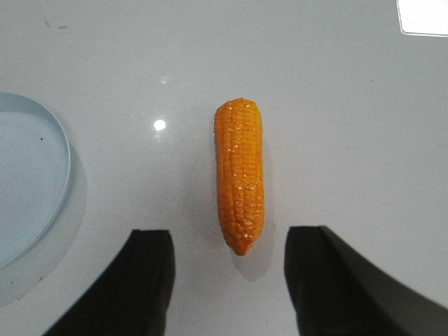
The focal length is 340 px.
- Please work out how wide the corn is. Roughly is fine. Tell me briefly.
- The real width of the corn is roughly 4 centimetres.
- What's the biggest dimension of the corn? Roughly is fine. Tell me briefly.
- Physically, the corn is about 13 centimetres in length.
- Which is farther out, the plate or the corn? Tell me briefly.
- As for the plate and the corn, the farther away is the plate.
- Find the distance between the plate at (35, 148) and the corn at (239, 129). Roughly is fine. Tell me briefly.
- Between the plate at (35, 148) and the corn at (239, 129), the distance is 20 centimetres.
